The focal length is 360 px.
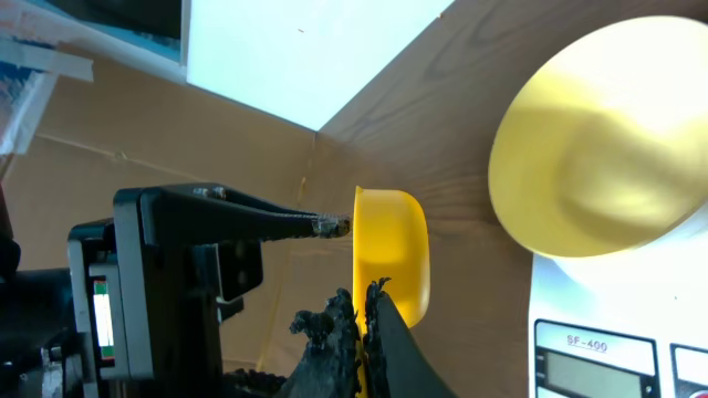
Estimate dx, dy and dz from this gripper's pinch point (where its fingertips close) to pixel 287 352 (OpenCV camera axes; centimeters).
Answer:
(-12.2, 26.5, 59.8)

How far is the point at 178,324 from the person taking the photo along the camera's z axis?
13.9 cm

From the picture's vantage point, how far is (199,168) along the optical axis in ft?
2.75

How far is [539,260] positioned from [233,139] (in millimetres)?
784

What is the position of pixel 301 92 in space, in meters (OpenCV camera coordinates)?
(-0.111, -0.238, 0.813)

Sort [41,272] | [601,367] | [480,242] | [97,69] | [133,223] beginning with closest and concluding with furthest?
[133,223]
[41,272]
[601,367]
[480,242]
[97,69]

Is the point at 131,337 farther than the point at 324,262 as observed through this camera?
No

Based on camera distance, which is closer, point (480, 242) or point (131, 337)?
point (131, 337)

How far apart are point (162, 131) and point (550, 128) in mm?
822

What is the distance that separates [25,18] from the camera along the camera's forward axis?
2.441ft

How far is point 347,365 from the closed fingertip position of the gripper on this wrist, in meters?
0.03

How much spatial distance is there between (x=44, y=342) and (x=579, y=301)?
0.855 ft

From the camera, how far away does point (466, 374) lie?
29.8 cm

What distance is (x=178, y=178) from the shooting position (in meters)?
0.81

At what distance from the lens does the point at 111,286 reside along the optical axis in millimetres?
120

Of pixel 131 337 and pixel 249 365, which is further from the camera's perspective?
pixel 249 365

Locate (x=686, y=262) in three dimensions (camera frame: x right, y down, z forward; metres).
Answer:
(0.151, 0.029, 0.160)

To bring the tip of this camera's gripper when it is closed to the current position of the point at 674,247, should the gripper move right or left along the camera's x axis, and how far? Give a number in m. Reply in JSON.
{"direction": "right", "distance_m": 0.144}

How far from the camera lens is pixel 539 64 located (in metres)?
0.33

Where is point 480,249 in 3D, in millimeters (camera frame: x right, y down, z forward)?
(118, 47, 325)

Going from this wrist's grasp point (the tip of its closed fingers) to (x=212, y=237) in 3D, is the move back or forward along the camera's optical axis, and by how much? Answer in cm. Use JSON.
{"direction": "forward", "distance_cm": 3.3}

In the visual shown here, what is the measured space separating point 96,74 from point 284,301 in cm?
65.0

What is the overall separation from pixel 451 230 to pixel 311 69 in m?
0.50

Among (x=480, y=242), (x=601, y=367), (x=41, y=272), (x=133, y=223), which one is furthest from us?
(x=480, y=242)

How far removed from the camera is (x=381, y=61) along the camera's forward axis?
0.66m

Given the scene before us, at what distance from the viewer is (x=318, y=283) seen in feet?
2.16

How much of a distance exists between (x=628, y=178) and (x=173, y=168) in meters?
0.83
